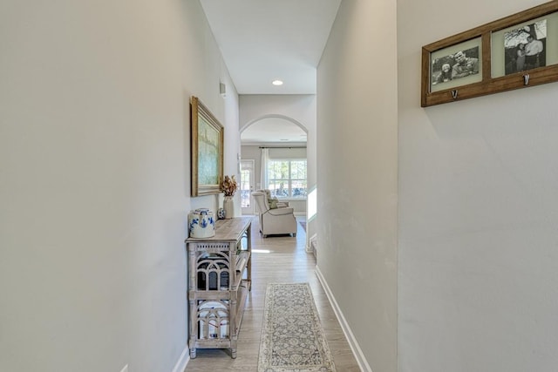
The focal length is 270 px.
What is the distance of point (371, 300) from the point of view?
161 cm

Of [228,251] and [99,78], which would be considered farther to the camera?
[228,251]

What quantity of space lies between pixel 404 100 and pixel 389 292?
3.01 feet

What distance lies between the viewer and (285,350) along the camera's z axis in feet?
6.57

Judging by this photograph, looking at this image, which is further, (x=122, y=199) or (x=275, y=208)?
(x=275, y=208)

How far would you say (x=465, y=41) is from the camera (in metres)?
0.95

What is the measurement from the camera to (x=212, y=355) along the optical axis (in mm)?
1973

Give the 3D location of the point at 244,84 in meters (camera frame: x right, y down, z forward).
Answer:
(-0.54, -1.58, 4.21)

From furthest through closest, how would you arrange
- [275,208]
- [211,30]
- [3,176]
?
1. [275,208]
2. [211,30]
3. [3,176]

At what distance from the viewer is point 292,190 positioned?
10602mm

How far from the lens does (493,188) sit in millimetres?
887

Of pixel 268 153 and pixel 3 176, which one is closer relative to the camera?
pixel 3 176

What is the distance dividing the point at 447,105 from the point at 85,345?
1.51m

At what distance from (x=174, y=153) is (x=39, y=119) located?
1.00 meters

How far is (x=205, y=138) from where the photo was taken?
2.30 meters

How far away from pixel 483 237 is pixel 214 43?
113 inches

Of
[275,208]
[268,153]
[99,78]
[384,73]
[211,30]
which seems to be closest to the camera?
[99,78]

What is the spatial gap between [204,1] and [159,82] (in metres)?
1.28

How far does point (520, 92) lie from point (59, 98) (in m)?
1.35

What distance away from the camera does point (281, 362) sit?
1866mm

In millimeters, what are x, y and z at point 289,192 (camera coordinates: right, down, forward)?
(393, 273, 10602)

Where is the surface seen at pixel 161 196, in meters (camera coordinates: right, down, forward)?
(-0.65, 0.06, 1.49)

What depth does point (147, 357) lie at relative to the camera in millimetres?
1303
